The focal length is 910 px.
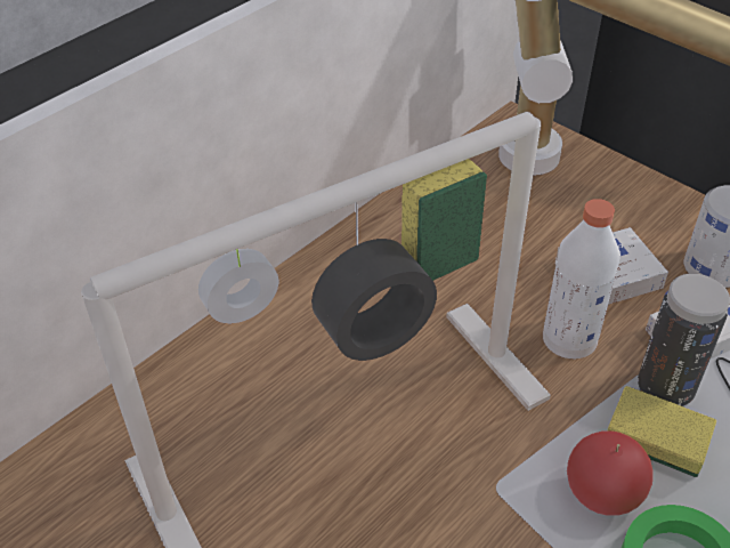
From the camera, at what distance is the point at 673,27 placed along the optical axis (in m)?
1.067

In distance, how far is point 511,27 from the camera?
130.7cm

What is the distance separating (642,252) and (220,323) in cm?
52.7

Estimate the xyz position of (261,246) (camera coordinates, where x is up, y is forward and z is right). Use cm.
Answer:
(3.4, 111.9, -12.7)

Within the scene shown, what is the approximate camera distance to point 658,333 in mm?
945

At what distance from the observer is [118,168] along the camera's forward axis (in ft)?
2.898

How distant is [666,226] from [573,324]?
0.285 m

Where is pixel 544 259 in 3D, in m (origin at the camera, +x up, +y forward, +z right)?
(0.018, 1.168, 0.230)

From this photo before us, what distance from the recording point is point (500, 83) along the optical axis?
1.363 meters

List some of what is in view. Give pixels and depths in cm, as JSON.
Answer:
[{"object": "sponge", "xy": [664, 429], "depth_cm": 95.1}, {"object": "bottle", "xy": [582, 283], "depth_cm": 96.6}, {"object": "jar", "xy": [683, 338], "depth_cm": 91.8}]

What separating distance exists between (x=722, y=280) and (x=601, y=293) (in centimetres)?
22.7

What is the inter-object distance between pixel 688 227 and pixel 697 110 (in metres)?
0.398

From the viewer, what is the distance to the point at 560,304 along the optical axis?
1.005m

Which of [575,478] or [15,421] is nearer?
[575,478]

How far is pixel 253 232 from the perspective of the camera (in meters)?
0.714

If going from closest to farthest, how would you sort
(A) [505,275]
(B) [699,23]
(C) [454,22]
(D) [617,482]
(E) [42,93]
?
(D) [617,482] → (A) [505,275] → (B) [699,23] → (C) [454,22] → (E) [42,93]

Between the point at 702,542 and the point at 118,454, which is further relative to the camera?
the point at 118,454

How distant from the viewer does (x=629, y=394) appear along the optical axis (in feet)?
3.226
